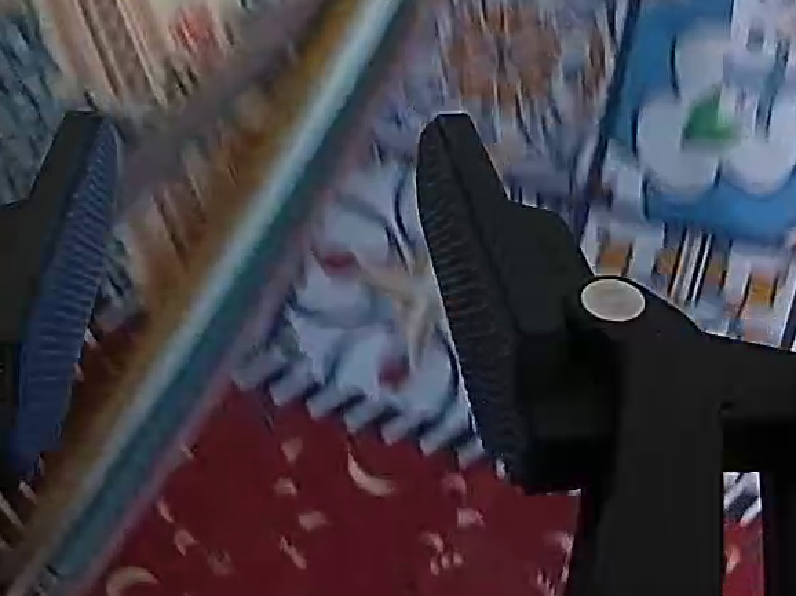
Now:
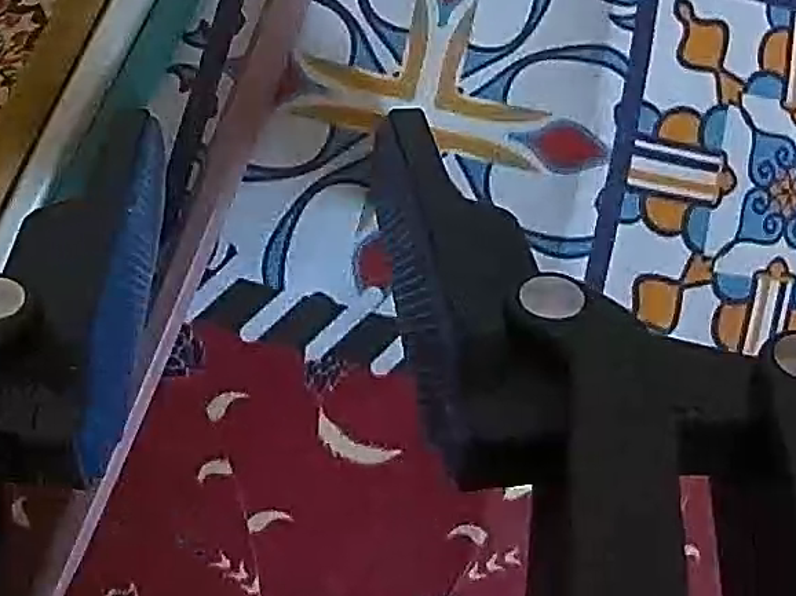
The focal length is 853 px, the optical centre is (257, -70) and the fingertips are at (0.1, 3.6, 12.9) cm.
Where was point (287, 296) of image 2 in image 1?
[337, 391]
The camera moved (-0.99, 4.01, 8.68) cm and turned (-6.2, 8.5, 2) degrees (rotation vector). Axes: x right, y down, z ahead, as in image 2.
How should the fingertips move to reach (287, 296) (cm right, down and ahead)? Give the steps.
Match in image 1: (337, 391)
Lens distortion: too large to triangulate
Depth ≈ 11.8 cm
Right of the camera ≈ 0.4 cm
Down from the camera ≈ 5.4 cm
From the fingertips = (right, down, depth) − fingertips = (0.4, 5.4, 11.8) − (0.1, 3.6, 12.9) = (0.3, 1.8, -1.1) cm
Is that point where the fingertips would close? maybe
